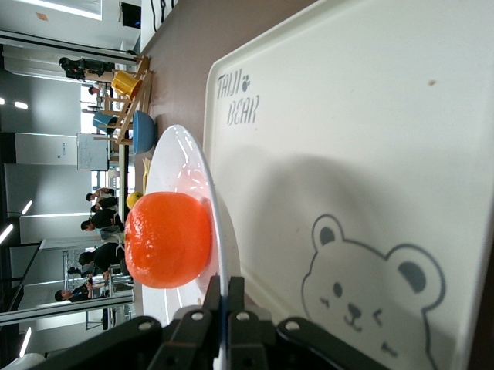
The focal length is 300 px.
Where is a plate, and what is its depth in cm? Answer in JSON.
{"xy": [179, 169], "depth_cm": 25.4}
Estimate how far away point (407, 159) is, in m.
0.16
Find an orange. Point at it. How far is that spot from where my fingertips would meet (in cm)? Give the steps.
Where the fingertips would meet: at (229, 294), depth ≈ 16.4 cm
Orange: at (167, 223), depth ≈ 19.6 cm
Forward = object depth - fingertip depth = 19.6 - 16.4 = 3.2 cm
Right of the fingertips ≈ -4.3 cm
Down from the fingertips ≈ -3.5 cm
Total distance = √(forward² + right² + down²) = √(3.2² + (-4.3)² + (-3.5)²) = 6.4 cm
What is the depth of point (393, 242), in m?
0.16
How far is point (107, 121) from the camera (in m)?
1.06
